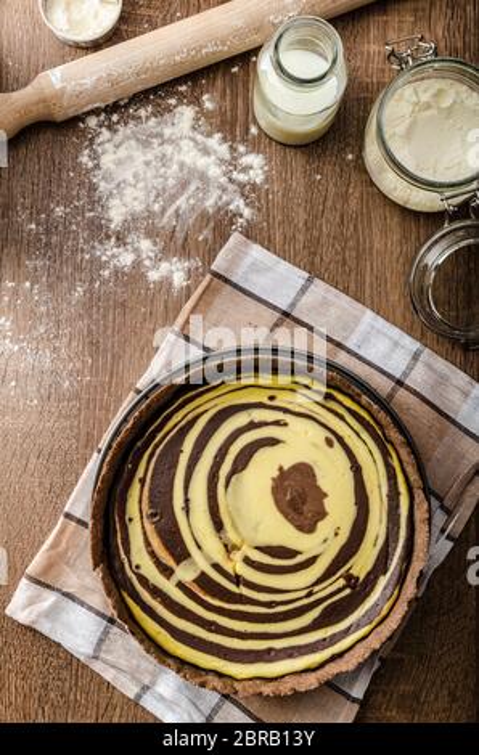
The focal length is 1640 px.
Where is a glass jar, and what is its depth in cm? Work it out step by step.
Position in the image: (299, 81)
Edge pixels: (286, 143), (312, 16)
Size in the image = sqrt((312 - 286)^2 + (143 - 16)^2) = 130 px
Real size ≈ 9.5 cm
Depth = focal length * real size / size in the image = 1640 * 9.5 / 130 = 119.8 cm
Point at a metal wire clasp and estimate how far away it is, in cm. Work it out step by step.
Position in the image: (409, 50)
Edge pixels: (386, 55), (436, 45)
Size in the image = sqrt((436 - 386)^2 + (55 - 45)^2) = 51 px
Real size ≈ 3.9 cm
Depth = focal length * real size / size in the image = 1640 * 3.9 / 51 = 125.4 cm
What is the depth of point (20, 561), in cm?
122.5
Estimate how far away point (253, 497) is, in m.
1.178
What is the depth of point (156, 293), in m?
1.244
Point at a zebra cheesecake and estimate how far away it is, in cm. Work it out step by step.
Position in the image: (259, 530)
Edge pixels: (92, 537), (426, 524)
Size in the image = sqrt((426 - 92)^2 + (537 - 524)^2) = 334 px
Real size ≈ 24.0 cm
Depth = focal length * real size / size in the image = 1640 * 24.0 / 334 = 117.8 cm
